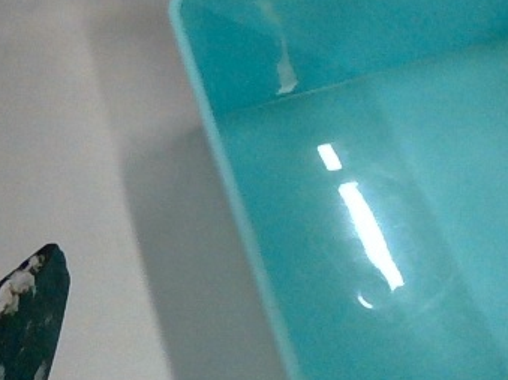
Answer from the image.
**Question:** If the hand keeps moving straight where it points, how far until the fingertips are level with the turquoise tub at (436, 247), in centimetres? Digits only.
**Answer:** 14.6

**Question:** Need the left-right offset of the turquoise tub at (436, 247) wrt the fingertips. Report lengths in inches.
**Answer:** right: 3.0

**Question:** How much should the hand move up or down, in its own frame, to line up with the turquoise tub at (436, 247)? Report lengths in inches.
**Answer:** down: 5.1

